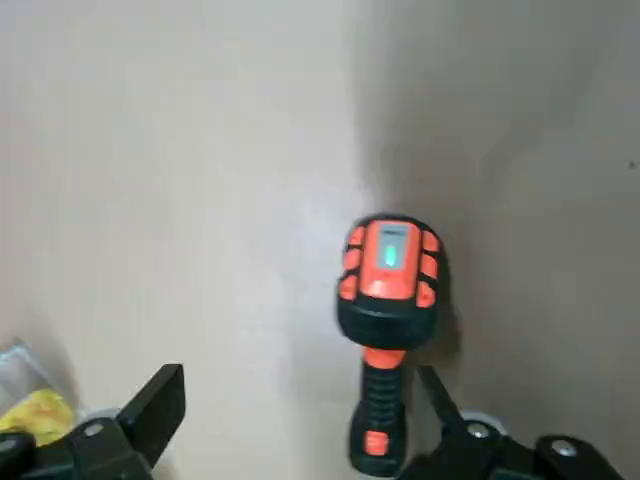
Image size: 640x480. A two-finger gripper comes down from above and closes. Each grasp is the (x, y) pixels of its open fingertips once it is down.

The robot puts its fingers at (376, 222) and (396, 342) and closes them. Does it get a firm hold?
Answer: No

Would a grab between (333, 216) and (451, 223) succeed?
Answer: No

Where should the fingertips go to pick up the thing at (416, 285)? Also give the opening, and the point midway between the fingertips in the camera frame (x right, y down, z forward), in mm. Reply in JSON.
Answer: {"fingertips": [[327, 281], [451, 293]], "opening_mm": 85, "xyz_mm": [45, 29, 267]}

